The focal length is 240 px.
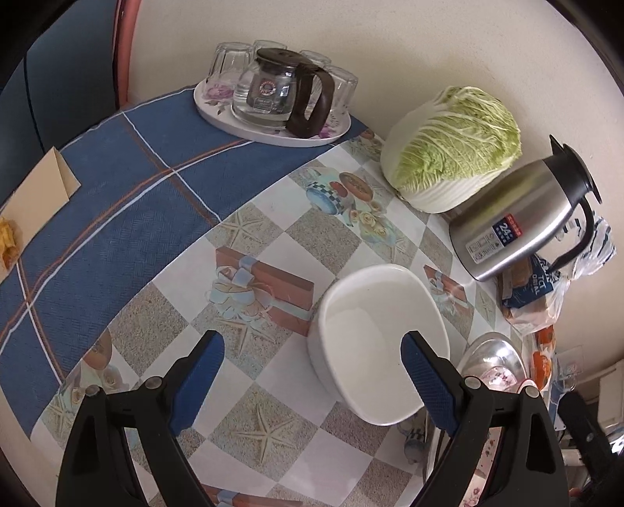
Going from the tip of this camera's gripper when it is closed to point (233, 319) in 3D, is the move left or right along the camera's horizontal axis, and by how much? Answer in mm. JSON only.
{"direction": "left", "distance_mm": 61}

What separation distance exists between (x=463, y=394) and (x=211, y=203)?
0.24 meters

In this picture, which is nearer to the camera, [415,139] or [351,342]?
[351,342]

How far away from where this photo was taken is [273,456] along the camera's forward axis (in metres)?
0.14

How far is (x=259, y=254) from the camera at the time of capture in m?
0.21

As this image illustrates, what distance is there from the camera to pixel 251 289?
0.637 ft

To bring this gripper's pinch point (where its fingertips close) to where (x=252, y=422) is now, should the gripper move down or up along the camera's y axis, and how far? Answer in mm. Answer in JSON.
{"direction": "down", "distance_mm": 80}

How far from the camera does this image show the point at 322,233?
0.25 metres

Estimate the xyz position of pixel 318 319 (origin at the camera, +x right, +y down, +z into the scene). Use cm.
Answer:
(0.4, 3.1, 14.1)

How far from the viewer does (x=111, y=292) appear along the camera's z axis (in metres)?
0.14

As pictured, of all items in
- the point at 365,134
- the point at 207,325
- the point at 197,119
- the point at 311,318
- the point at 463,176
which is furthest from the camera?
the point at 365,134

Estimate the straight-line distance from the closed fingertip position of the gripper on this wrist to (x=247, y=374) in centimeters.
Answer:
7.4

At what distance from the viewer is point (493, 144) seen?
18.5cm

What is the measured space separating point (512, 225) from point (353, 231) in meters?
0.23

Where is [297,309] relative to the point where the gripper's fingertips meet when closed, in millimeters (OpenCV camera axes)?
(-11, 0, 71)

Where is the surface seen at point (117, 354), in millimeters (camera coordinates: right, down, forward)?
(-148, 66, 129)

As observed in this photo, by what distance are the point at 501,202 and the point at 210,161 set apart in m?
0.39

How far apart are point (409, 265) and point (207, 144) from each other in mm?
291

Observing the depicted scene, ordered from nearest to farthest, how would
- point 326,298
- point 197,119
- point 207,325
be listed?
point 326,298, point 207,325, point 197,119

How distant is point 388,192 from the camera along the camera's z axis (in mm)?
329

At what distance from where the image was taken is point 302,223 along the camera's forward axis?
0.795 feet

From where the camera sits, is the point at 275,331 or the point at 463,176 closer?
the point at 275,331

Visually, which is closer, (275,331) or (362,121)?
(275,331)

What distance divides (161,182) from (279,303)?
0.577 ft

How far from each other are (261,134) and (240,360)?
0.26 m

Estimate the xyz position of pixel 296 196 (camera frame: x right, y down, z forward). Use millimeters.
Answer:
(-16, -79, 255)

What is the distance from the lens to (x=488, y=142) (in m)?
0.19
